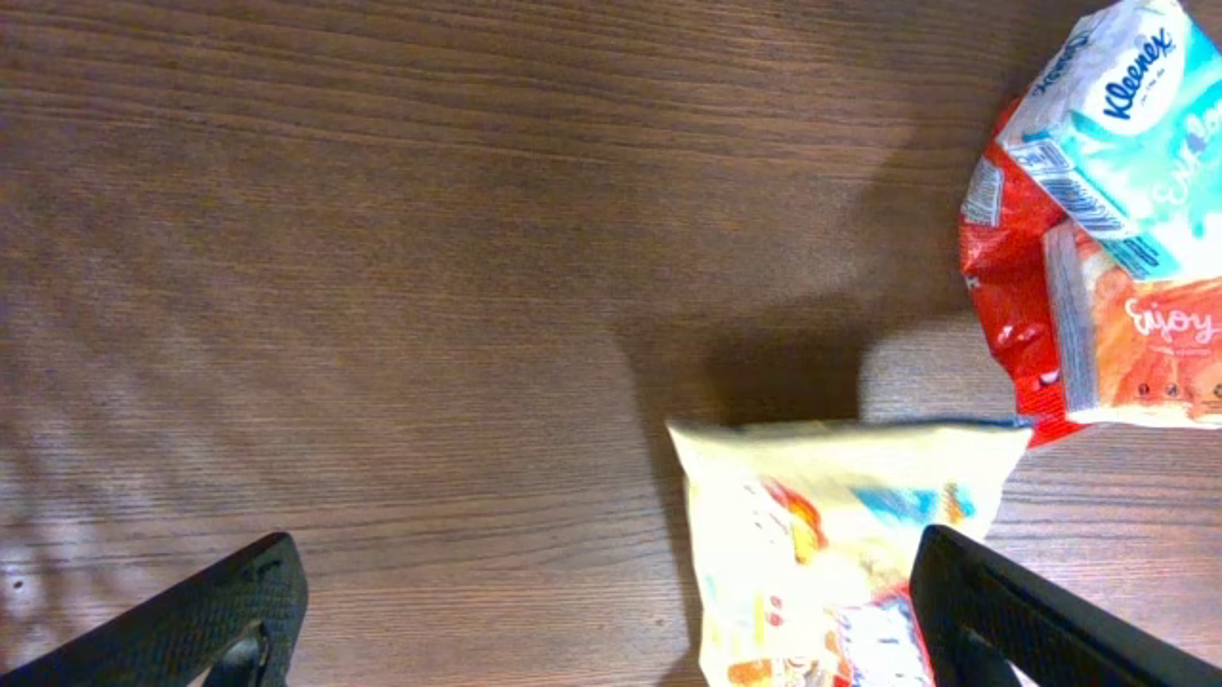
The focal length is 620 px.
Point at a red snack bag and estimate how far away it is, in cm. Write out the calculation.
Position in the image: (1012, 212)
Edges: (1006, 156), (1025, 419)
Size in the image = sqrt((1025 - 1006)**2 + (419 - 156)**2) = 264 px
Actual size ~ 9.6 cm
Depth = focal length * actual size / size in the image = 620 * 9.6 / 264 = 22.5 cm
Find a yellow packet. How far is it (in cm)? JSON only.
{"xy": [816, 497], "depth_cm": 21.9}
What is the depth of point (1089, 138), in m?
0.182
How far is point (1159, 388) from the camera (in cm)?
19.6
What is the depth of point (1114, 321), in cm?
20.1
